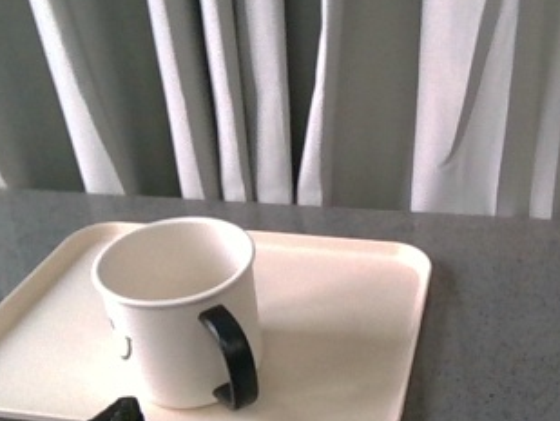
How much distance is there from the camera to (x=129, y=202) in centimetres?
72.8

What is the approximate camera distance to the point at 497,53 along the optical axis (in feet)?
1.748

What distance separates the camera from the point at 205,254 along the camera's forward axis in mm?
479

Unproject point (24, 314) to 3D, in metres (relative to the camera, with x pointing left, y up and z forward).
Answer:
(0.187, -0.078, 0.561)

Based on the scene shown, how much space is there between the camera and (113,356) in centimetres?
50.5

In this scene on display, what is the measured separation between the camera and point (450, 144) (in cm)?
59.1

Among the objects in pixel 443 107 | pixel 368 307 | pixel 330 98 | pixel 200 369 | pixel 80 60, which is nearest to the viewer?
pixel 200 369

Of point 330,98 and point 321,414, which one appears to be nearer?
point 321,414

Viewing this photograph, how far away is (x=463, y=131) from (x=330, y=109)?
4.48 inches

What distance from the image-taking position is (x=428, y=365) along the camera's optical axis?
463mm

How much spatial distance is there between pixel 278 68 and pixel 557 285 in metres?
0.287

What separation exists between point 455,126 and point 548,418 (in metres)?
0.258

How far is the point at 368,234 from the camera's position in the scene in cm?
62.4

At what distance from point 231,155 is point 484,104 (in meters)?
0.235

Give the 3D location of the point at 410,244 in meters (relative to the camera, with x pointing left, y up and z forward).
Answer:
(-0.111, -0.028, 0.605)

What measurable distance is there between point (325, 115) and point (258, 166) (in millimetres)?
89

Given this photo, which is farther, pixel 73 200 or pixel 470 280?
pixel 73 200

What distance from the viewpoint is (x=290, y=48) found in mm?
616

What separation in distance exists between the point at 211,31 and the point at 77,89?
0.144 metres

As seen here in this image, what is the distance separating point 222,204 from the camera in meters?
0.701

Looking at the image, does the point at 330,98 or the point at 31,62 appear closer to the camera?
the point at 330,98

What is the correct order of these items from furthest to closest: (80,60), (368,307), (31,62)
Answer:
(31,62), (80,60), (368,307)

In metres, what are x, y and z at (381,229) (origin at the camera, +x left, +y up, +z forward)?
(-0.090, -0.017, 0.633)
